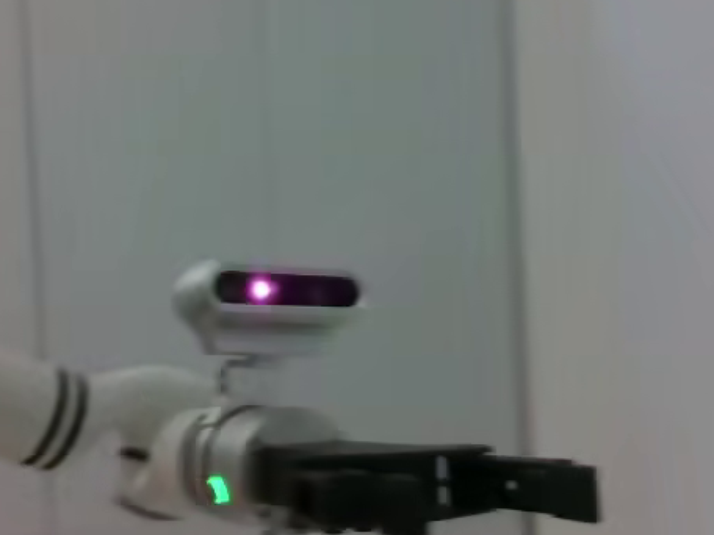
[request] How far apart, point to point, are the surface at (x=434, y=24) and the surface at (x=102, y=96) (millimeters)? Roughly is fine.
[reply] 386 mm
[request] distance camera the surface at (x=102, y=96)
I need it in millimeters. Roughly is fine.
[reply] 992 mm
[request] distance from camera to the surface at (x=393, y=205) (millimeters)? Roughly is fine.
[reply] 1092 mm
